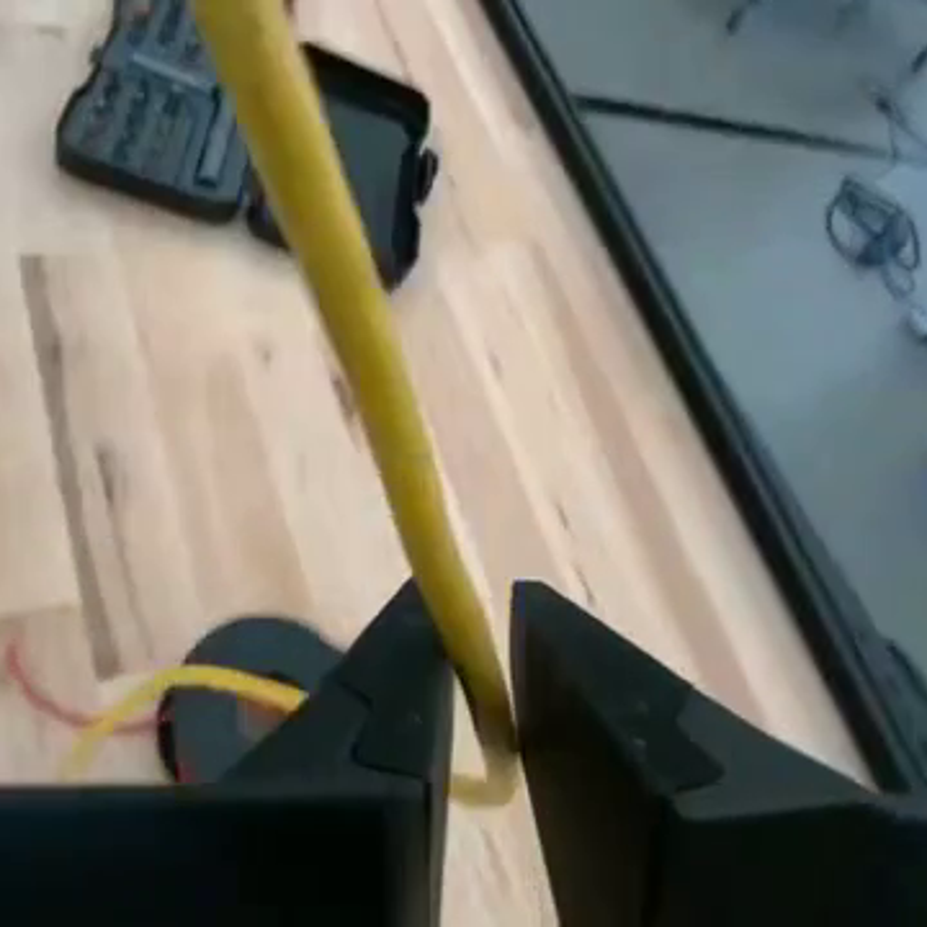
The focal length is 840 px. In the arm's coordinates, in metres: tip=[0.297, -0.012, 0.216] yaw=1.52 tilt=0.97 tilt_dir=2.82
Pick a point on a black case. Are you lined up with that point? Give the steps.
Black case: at (153, 145)
Spot straight below the gripper: (202, 847)
Offset right in the picture ≈ -0.070 m
Offset up in the picture ≈ 0.311 m
Picture right, in the arm's axes = (cos(yaw), sin(yaw)) = (cos(1.52), sin(1.52)) = (0.051, 0.999)
Picture up, in the arm's axes = (-sin(yaw), cos(yaw)) = (-0.999, 0.051)
Move = offset right * picture right + offset up * picture up = -0.070 * (0.051, 0.999) + 0.311 * (-0.999, 0.051) = (-0.314, -0.054) m
Target = tip + move = (0.297, -0.012) + (-0.314, -0.054) = (-0.017, -0.066) m
Length of the move = sqrt((-0.314)^2 + (-0.054)^2) = 0.319 m
Lined up (within 0.02 m)? 0.319 >= 0.02, so no
